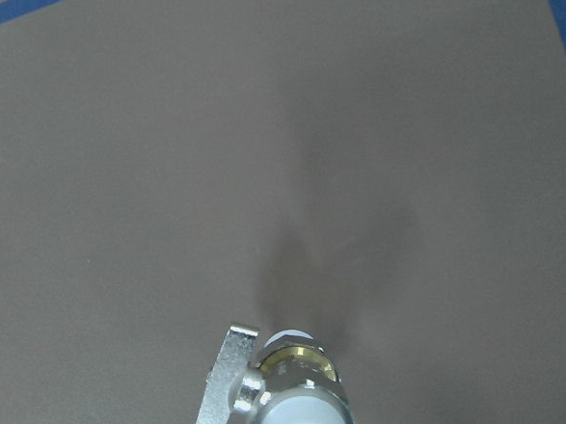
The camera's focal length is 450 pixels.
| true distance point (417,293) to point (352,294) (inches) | 1.4 |
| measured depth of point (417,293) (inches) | 9.7 |
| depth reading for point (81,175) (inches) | 9.2 |
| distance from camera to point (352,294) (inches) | 9.6 |
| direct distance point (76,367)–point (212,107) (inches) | 6.2 |
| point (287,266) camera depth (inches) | 9.5 |
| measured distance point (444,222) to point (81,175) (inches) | 7.7 |
